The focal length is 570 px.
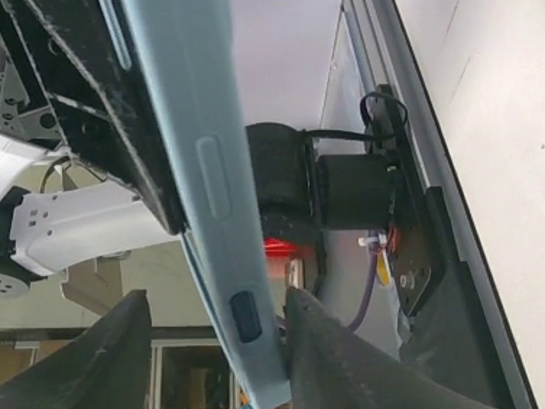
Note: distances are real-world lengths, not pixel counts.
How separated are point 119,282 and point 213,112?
3.595 feet

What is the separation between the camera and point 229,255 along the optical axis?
0.101 m

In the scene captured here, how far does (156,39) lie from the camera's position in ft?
0.233

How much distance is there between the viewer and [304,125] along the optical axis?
85.6 centimetres

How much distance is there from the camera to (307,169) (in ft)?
1.457

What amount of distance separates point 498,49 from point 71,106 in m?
0.236

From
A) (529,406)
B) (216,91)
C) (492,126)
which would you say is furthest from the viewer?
(492,126)

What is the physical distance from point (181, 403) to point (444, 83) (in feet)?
8.422

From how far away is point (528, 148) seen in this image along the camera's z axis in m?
0.289

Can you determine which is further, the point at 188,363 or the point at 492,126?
the point at 188,363

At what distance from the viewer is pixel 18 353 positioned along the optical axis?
8.525 feet

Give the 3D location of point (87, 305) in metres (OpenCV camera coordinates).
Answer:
(-0.291, 0.159, 0.857)

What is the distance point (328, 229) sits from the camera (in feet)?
1.516

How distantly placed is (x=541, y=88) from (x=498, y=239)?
8.4cm

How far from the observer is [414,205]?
0.422 m

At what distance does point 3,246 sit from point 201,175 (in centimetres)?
42.1

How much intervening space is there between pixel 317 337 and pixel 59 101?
5.24 inches

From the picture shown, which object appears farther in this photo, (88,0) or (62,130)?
(62,130)

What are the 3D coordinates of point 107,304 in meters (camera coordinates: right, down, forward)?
(-0.300, 0.182, 0.998)

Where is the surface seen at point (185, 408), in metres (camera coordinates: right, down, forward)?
(-0.421, 0.989, 2.662)

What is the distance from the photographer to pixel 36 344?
2.622m

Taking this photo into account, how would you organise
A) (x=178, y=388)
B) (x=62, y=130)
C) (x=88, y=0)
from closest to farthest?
(x=88, y=0) → (x=62, y=130) → (x=178, y=388)
